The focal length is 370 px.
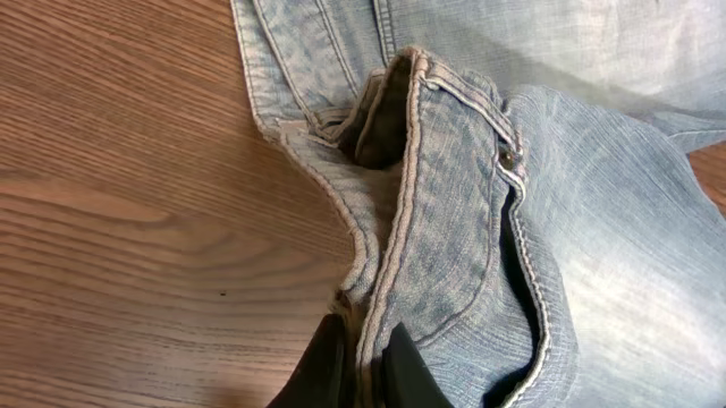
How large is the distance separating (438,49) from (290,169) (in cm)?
14.4

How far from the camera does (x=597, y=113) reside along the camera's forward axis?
1.031 feet

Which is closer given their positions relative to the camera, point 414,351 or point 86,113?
point 414,351

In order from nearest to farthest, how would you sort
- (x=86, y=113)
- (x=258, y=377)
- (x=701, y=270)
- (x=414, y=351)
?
(x=414, y=351)
(x=86, y=113)
(x=258, y=377)
(x=701, y=270)

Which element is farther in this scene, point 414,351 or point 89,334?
point 89,334

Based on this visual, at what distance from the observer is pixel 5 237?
8.66 inches

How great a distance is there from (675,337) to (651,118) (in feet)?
0.667

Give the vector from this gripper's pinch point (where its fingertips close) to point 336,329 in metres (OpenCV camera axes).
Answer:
(-0.005, -0.006, -0.012)

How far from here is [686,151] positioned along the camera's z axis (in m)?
0.339

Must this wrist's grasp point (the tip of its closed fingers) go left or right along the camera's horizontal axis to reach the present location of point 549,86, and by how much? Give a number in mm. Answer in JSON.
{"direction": "right", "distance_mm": 155}

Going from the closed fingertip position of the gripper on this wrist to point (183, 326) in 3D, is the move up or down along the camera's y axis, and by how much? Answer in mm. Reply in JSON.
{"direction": "down", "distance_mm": 48}

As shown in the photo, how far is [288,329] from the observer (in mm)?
261

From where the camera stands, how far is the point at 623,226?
317 mm

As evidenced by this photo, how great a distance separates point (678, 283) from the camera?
33.7 cm

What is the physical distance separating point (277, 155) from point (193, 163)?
0.054 meters

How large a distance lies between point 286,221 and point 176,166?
0.079 meters

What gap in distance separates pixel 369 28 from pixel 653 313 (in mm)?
350

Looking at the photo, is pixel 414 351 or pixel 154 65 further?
pixel 154 65

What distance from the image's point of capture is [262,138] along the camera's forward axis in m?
0.249

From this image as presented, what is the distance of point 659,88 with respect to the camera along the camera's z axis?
0.329 meters

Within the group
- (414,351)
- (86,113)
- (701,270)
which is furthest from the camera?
(701,270)

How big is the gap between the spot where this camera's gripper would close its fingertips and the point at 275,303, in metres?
0.178

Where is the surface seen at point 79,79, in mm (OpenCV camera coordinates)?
(-175, -77, 223)

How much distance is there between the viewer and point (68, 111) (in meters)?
0.223

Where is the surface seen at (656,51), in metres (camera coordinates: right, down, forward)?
(0.258, -0.136, 0.323)

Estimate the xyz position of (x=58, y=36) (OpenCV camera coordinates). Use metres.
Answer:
(-0.184, -0.101, 0.219)

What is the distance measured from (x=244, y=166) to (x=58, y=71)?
4.76 inches
